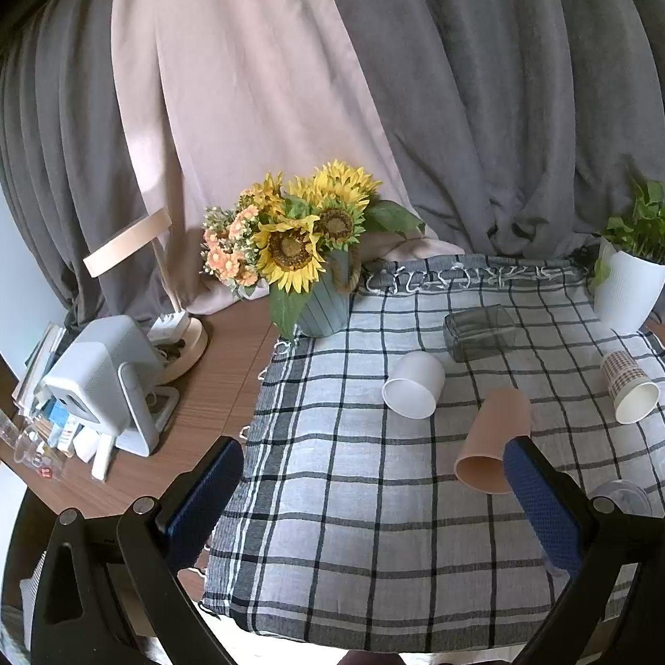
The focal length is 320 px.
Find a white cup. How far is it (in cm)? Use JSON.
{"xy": [412, 390], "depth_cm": 36.6}
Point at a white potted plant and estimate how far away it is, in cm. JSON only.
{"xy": [630, 280], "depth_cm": 37.5}
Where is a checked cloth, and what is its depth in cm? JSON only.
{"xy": [349, 536], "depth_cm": 29.0}
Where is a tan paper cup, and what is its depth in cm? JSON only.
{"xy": [504, 418], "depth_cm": 30.6}
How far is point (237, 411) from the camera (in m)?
0.447
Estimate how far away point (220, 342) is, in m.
0.590
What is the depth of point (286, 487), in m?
0.343
